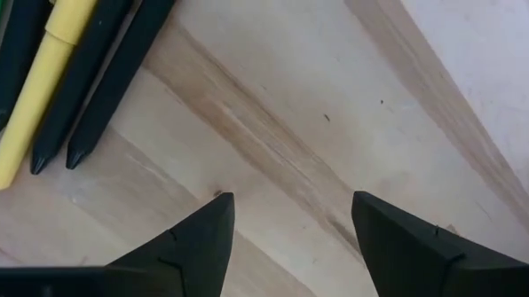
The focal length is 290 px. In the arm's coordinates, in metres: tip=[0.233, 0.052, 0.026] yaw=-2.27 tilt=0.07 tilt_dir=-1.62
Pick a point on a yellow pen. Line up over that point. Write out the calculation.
Yellow pen: pixel (39, 93)
Going straight down, the gripper lands at: (289, 171)
Error right in the image ≈ -0.104 m
Error up in the image ≈ 0.040 m
Image right, in the arm's axes = (cos(yaw), sin(yaw)) = (cos(-2.27), sin(-2.27)) = (-0.644, -0.765)
Image up, in the arm's axes = (-sin(yaw), cos(yaw)) = (0.765, -0.644)
Move = error right × image right + error up × image up = -0.104 × (-0.644, -0.765) + 0.040 × (0.765, -0.644) = (0.098, 0.054) m
New position = tip + move = (0.233, 0.052) + (0.098, 0.054) = (0.331, 0.106) m
Distance to move = √(0.098² + 0.054²) = 0.112 m
Already lined up (within 0.02 m)? 0.112 ≥ 0.02, so no
